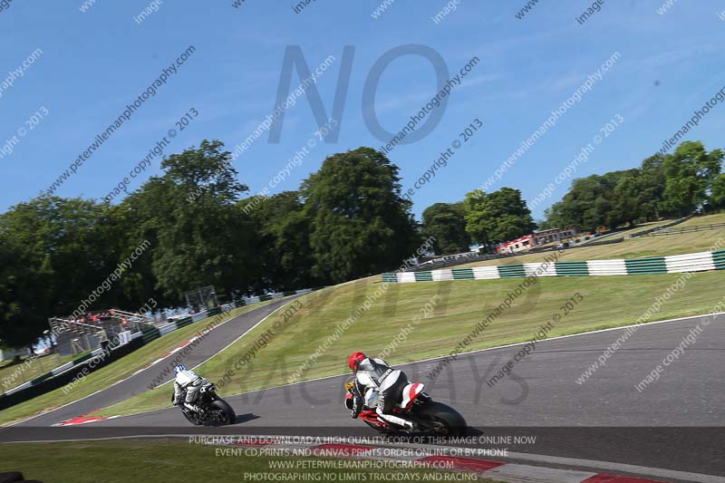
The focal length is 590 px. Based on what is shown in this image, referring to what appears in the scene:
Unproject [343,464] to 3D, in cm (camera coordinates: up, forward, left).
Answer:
(-291, 774, 24)

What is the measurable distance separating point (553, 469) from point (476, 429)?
253 cm

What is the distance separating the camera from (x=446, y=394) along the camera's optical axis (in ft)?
39.1

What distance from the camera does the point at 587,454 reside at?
7184mm

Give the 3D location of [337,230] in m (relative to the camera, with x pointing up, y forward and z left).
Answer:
(1.23, 66.88, 2.81)

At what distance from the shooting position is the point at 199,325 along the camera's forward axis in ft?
140

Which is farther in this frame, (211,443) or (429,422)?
(211,443)

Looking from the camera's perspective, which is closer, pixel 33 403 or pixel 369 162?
pixel 33 403

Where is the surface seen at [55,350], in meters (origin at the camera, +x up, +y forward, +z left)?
(-8.13, 44.34, 22.94)

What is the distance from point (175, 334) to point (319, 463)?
1394 inches

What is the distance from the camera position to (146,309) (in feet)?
228

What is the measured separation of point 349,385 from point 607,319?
41.4 ft

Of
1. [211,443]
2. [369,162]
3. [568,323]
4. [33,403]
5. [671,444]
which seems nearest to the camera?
[671,444]

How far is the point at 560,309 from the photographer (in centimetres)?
2541

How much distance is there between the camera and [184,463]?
8945 millimetres

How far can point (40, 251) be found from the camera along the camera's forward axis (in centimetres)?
6106

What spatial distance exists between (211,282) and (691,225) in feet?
187

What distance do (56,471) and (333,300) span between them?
32049 millimetres

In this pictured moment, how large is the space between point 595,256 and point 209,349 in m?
34.4

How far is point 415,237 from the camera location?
70.8 metres

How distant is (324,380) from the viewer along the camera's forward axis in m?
16.9

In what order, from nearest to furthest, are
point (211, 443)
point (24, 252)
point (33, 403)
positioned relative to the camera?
point (211, 443), point (33, 403), point (24, 252)

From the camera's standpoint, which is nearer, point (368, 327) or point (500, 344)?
point (500, 344)
